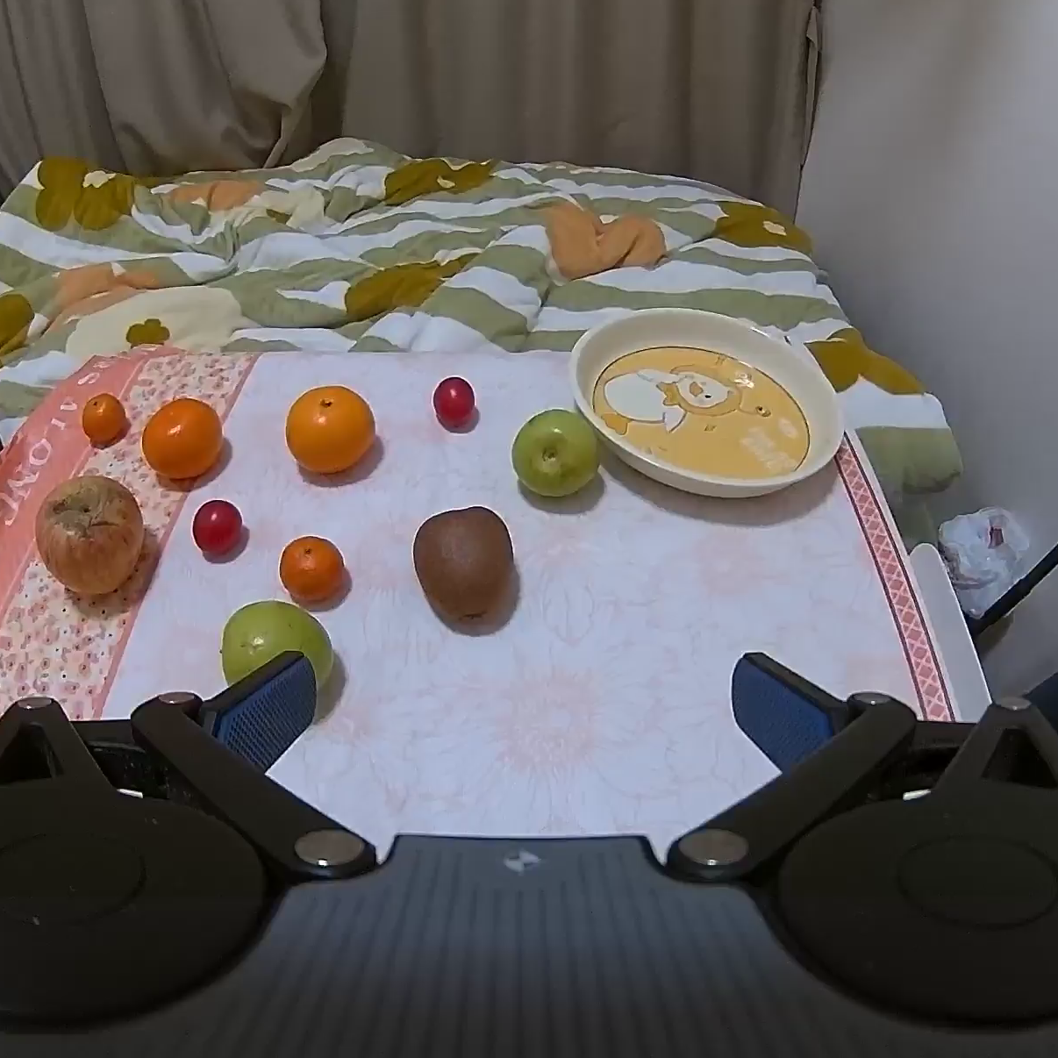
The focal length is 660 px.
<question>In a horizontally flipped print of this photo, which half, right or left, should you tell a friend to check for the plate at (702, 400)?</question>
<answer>left</answer>
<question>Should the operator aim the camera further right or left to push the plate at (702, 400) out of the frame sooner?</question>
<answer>left</answer>
